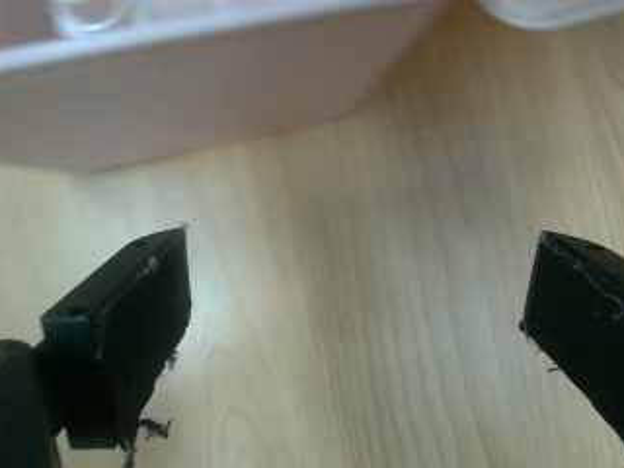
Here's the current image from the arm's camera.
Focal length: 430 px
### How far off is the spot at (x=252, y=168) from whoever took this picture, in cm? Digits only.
19.3

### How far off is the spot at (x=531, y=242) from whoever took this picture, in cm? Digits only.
20.6

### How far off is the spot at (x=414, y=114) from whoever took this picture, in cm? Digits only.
19.8

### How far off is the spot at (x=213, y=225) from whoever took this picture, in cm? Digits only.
19.2

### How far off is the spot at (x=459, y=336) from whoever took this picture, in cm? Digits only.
20.6

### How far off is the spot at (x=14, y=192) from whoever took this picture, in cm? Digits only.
18.5

